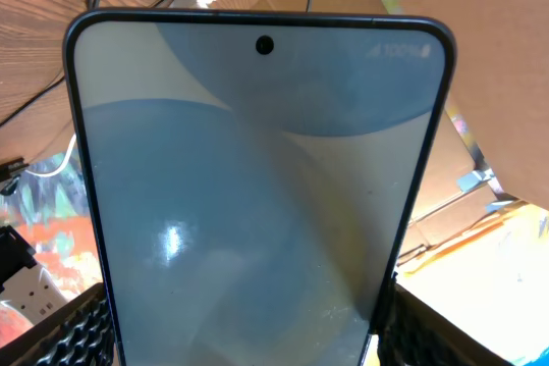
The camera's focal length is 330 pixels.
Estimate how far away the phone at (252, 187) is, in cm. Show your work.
Physical size ≈ 7.7 cm
Opposite edges: (87, 187), (419, 187)
Size in the image = 419 − 87 = 332 px
Depth = focal length × physical size ÷ size in the image = 330 × 7.7 ÷ 332 = 7.7 cm
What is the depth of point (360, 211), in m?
0.079
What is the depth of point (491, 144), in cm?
76.5
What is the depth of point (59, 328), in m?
0.067
